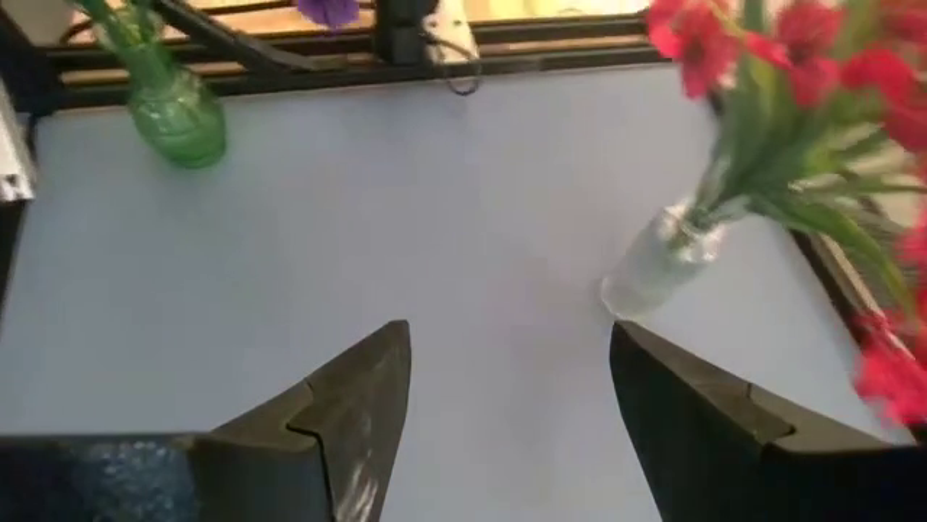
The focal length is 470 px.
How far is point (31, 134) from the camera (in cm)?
44.5
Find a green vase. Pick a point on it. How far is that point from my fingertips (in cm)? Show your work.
Where the fingertips would meet: pixel (514, 343), depth ~ 10.9 cm
Green vase: pixel (175, 109), depth ~ 39.3 cm
Ahead = object depth - fingertip depth = 39.3 - 10.9 = 28.4 cm
Right of the fingertips ~ -26.1 cm
Down from the fingertips ~ -14.9 cm
Straight-line distance = sqrt(ahead**2 + right**2 + down**2) = sqrt(28.4**2 + (-26.1)**2 + (-14.9)**2) = 41.3 cm
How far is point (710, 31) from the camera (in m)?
0.16
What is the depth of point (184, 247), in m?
0.41
